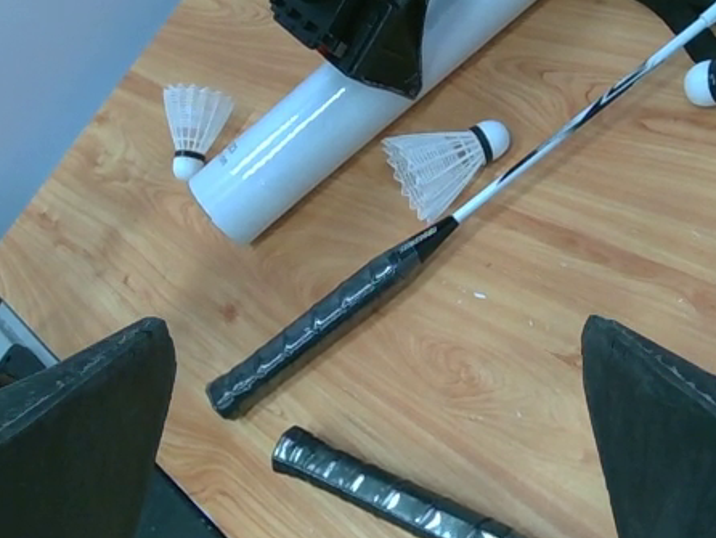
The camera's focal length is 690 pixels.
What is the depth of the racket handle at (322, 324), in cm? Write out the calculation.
Real size ~ 19.8 cm
Opposite edges: (215, 407), (455, 223)
Size in pixels = sqrt((455 - 215)**2 + (407 - 223)**2) = 302 px
Distance = focal length * real size / size in pixels = 690 * 19.8 / 302 = 45.2 cm
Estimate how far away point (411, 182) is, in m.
0.44
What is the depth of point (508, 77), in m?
0.50
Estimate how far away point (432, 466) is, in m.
0.39
